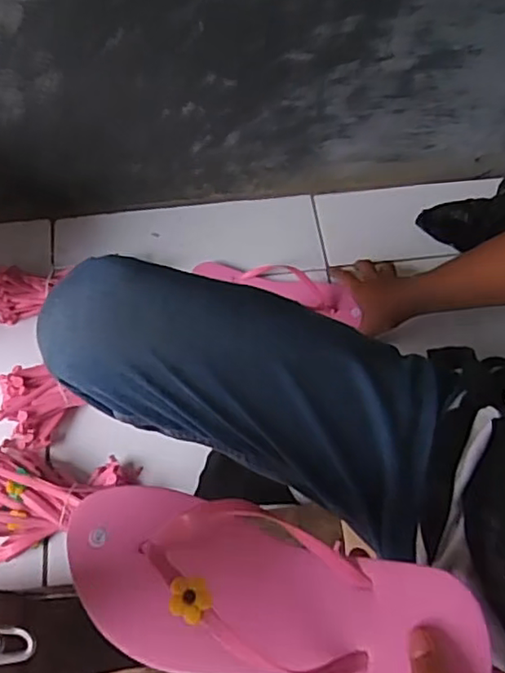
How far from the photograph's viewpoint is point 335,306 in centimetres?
81.6

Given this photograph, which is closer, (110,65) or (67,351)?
(67,351)

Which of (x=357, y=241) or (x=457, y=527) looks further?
(x=357, y=241)

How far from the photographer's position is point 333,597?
1.251ft

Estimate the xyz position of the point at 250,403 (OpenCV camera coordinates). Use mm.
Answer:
(-4, 46, 443)

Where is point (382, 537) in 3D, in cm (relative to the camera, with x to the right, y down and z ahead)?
(8.9, 14.1, 46.9)

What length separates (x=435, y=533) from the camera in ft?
1.532

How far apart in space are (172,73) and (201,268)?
27.2 cm

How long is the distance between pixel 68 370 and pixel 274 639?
0.208 metres

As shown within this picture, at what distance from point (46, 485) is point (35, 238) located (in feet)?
1.225

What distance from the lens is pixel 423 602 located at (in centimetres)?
37.8

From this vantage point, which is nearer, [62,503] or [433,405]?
[433,405]

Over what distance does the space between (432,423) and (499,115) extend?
1.643 feet

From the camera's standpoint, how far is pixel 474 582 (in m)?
0.424

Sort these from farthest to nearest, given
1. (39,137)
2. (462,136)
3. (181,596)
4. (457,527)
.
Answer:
(462,136)
(39,137)
(457,527)
(181,596)

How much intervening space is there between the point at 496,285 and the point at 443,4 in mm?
307

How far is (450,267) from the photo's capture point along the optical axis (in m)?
0.617

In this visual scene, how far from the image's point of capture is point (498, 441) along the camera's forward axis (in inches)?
18.37

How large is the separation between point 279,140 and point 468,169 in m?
0.295

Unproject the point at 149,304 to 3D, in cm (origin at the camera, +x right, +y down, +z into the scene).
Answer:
(-7.3, -2.4, 40.7)

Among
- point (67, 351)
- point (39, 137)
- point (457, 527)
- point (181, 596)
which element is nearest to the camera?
point (181, 596)

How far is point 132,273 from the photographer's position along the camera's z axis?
421mm

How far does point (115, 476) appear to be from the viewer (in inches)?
28.11
